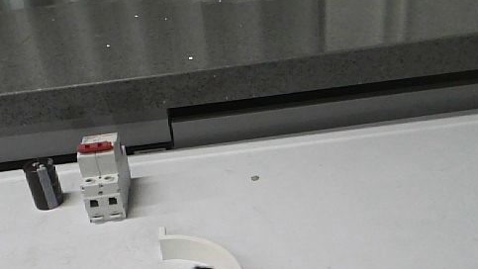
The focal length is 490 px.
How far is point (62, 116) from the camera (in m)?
0.538
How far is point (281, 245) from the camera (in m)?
0.399
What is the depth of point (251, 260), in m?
0.389
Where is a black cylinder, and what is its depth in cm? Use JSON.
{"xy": [42, 176], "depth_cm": 47.5}
